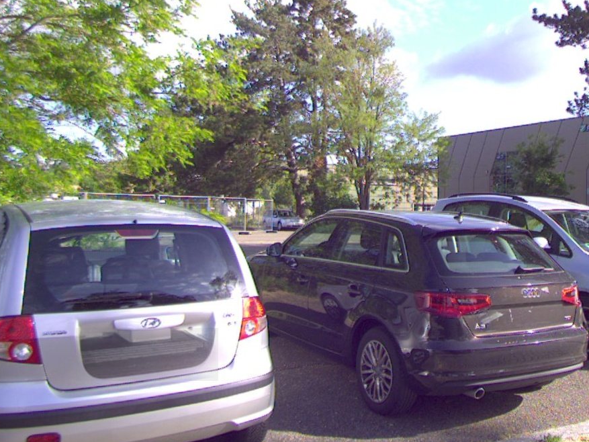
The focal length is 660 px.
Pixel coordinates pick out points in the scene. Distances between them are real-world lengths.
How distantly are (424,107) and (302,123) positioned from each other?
8676 millimetres

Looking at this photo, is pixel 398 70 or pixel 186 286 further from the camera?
pixel 398 70

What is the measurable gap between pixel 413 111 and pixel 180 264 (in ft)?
138

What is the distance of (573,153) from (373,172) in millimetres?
23086

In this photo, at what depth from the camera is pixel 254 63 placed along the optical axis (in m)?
50.5

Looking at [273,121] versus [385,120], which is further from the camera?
[273,121]

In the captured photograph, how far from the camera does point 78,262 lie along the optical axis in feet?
13.4

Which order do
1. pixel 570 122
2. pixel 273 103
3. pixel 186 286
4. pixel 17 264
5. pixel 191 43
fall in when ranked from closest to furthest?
pixel 17 264
pixel 186 286
pixel 191 43
pixel 273 103
pixel 570 122

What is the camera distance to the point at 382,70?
4512cm

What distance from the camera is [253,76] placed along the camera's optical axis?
2114 inches

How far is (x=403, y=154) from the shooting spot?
44995 millimetres

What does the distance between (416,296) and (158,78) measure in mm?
6493

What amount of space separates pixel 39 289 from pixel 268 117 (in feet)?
157

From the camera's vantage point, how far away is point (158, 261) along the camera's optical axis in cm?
497

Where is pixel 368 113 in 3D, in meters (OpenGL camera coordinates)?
(5.06, 6.99, -44.22)

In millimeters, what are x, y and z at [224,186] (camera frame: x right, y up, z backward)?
(-5007, 2515, -50241)

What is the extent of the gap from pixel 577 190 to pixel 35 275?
6289 cm

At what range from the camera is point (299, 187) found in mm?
48848

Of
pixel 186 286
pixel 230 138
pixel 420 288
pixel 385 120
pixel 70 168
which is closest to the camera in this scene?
pixel 186 286

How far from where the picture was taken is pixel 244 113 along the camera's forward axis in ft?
166

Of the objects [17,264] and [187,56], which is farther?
[187,56]

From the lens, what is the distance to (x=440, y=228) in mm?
4748

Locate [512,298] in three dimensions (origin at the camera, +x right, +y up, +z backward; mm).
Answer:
(1583, -540, -4646)
